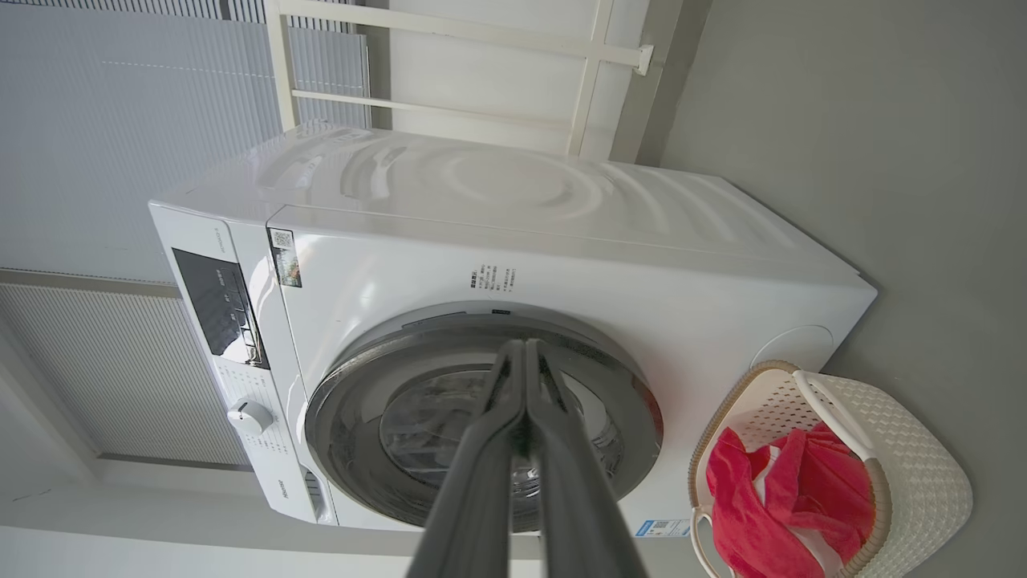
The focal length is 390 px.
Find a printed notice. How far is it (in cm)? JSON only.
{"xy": [493, 278], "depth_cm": 44.0}
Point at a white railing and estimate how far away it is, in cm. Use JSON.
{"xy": [590, 49], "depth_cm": 115.9}
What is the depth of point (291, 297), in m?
0.448
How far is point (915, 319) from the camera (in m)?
0.442
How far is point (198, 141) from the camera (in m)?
1.141
